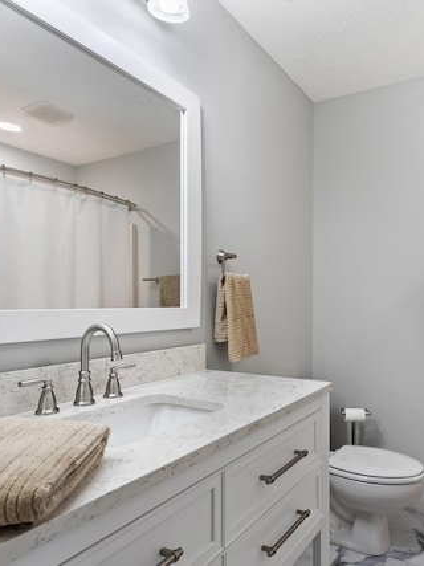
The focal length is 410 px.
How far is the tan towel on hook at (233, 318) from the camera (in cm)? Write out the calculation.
Edge pixels: (227, 272), (237, 362)
True size ≈ 36.3 cm
Size in pixels = √((237 − 227)² + (362 − 272)²) = 91 px
Depth = focal length × true size / size in pixels = 410 × 36.3 / 91 = 163.5 cm
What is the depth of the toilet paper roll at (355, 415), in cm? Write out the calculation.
Edge pixels: (341, 414), (370, 414)
True size ≈ 16.0 cm
Size in pixels = 370 − 341 = 29 px
Depth = focal length × true size / size in pixels = 410 × 16.0 / 29 = 226.2 cm
